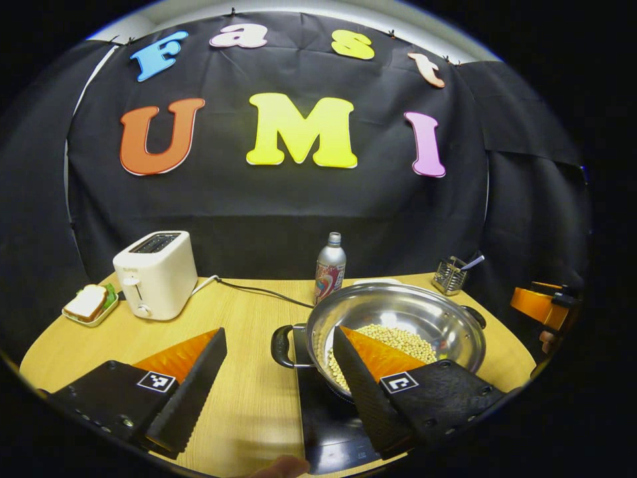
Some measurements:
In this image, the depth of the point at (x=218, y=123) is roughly 49.1 centimeters.
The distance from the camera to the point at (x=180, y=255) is 39.5 centimeters.
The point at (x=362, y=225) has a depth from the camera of 68.1 centimeters.
